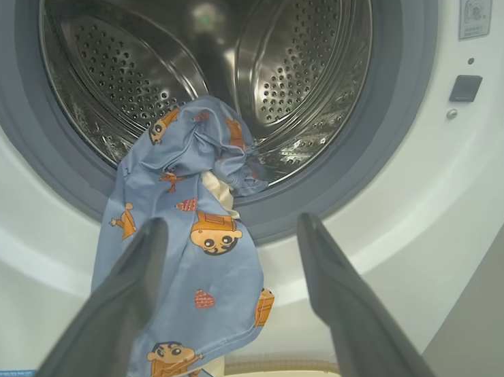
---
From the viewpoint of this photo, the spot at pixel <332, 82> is 0.627 metres away.
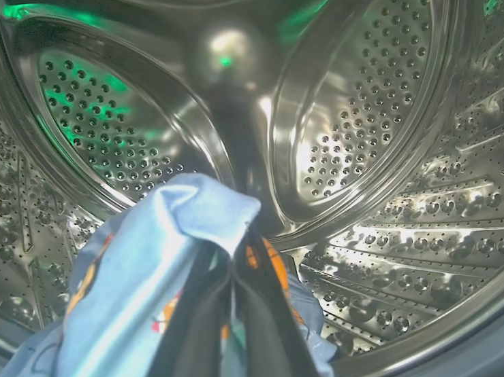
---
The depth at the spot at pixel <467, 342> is 0.165 metres.
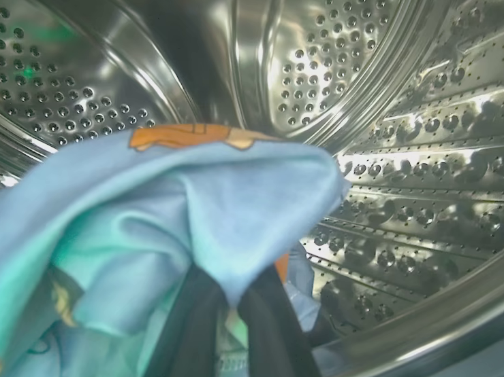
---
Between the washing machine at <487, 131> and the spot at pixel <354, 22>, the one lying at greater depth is the spot at pixel <354, 22>.
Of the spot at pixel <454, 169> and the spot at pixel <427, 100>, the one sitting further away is the spot at pixel <427, 100>.
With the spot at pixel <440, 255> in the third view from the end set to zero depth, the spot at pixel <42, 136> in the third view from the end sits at -0.113 metres.
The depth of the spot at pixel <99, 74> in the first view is 0.584 metres.
